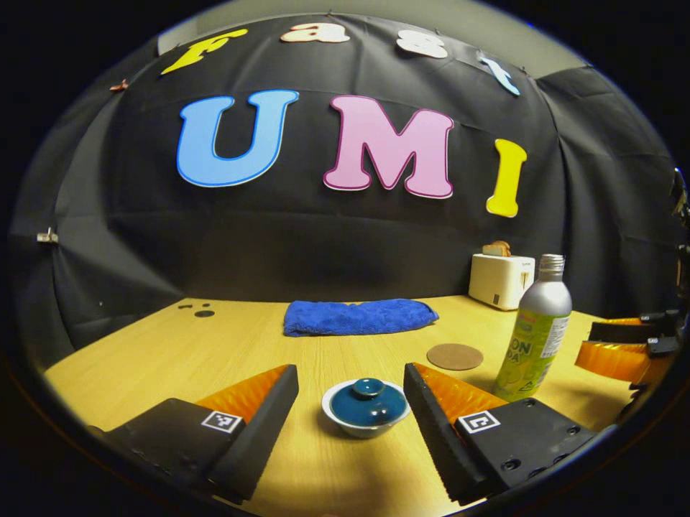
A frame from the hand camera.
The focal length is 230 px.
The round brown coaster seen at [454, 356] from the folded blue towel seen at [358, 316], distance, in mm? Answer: 234
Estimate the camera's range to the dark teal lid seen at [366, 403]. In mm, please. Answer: 153
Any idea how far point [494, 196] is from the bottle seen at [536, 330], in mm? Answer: 637
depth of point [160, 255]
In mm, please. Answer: 507
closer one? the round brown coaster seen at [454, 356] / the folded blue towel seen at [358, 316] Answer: round brown coaster
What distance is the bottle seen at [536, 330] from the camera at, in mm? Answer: 160
